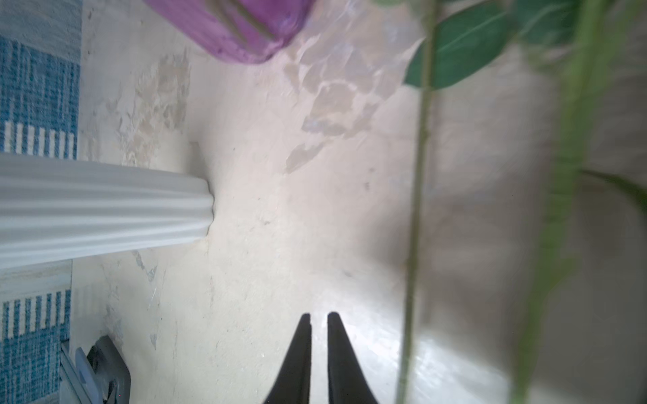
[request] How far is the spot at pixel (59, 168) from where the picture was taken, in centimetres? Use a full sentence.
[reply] From the lens, the spot at pixel (59, 168) is about 13.3 centimetres away.
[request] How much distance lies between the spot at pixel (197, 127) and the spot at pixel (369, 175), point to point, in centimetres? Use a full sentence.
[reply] The 3D distance between the spot at pixel (197, 127) and the spot at pixel (369, 175) comes to 18.4 centimetres.
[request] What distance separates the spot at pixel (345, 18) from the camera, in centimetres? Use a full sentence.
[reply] The range from the camera to the spot at pixel (345, 18) is 14.0 centimetres.
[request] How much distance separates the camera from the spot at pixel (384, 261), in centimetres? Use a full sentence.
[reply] In this image, the depth of the spot at pixel (384, 261) is roughly 12.5 centimetres.
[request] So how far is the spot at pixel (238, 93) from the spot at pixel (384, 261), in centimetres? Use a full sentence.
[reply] The distance of the spot at pixel (238, 93) from the spot at pixel (384, 261) is about 17.0 centimetres.
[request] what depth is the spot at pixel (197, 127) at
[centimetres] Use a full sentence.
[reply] The spot at pixel (197, 127) sits 22.4 centimetres from the camera.
